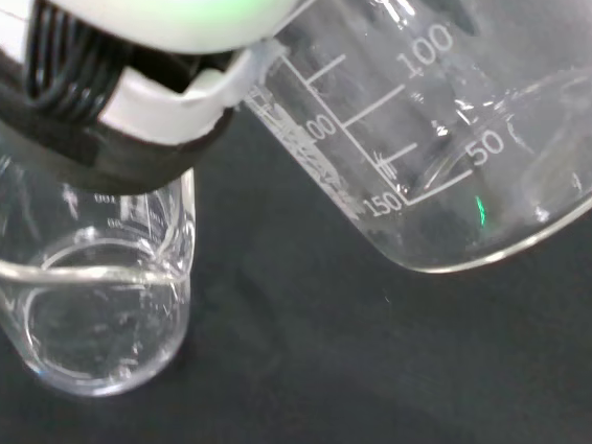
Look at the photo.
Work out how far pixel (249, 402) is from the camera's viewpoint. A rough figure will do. Close to 25 cm.
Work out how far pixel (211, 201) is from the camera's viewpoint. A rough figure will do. Close to 29 cm.
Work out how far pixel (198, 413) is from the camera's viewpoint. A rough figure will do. Close to 24 cm.
